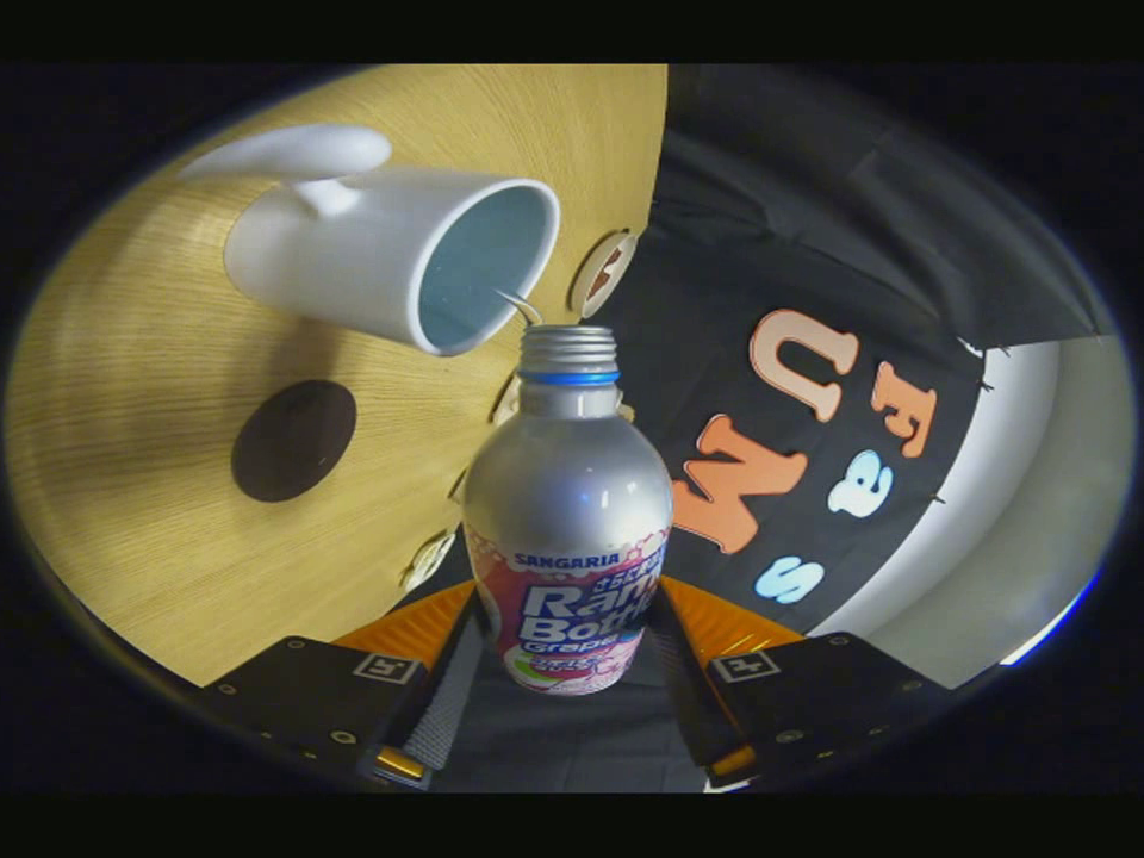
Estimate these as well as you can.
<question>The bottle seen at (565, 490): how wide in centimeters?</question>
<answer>6.1 centimeters</answer>
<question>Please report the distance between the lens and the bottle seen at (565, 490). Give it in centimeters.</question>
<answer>9.6 centimeters</answer>
